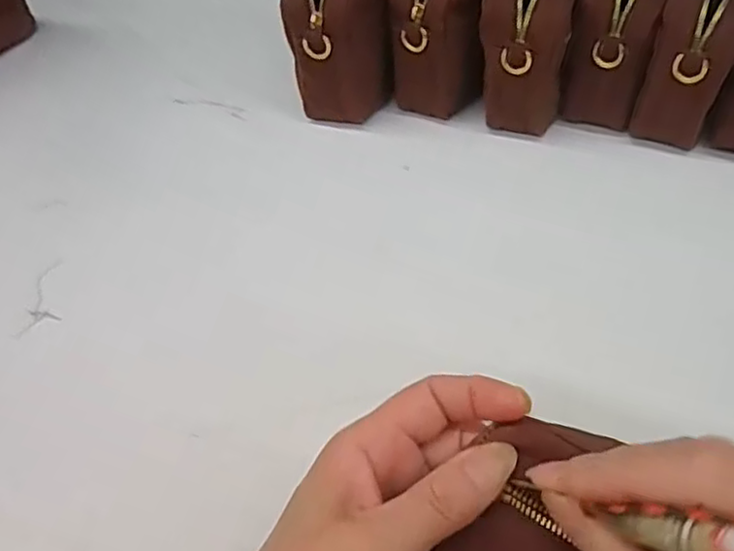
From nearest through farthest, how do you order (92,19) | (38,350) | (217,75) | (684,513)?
(684,513)
(38,350)
(217,75)
(92,19)

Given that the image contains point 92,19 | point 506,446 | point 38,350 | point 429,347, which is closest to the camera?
point 506,446

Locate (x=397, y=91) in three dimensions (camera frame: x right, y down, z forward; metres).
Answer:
(0.029, -0.165, 0.595)

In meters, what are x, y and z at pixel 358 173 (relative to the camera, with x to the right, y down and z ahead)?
(-0.005, -0.086, 0.556)

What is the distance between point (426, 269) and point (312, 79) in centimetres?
18.9

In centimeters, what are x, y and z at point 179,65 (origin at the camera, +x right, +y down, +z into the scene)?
(-19.2, -22.0, 71.0)

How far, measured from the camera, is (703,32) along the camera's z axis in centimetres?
46.0

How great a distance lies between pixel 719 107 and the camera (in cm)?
49.7

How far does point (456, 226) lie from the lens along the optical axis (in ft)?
1.83

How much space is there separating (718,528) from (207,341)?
1.276 ft

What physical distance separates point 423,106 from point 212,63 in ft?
0.85

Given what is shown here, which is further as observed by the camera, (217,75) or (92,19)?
(92,19)

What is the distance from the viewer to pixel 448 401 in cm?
26.2

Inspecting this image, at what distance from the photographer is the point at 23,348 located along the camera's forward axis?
44.2 cm

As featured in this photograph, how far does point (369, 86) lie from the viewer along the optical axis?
583mm

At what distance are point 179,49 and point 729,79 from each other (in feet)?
1.82

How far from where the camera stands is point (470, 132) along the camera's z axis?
56.7 centimetres

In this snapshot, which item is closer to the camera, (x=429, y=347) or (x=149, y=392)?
(x=149, y=392)

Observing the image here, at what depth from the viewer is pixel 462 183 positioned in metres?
0.56

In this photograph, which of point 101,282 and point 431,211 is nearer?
point 101,282

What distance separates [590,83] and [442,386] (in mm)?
357

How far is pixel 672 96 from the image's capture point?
484 mm

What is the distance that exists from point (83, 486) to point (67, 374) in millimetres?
69
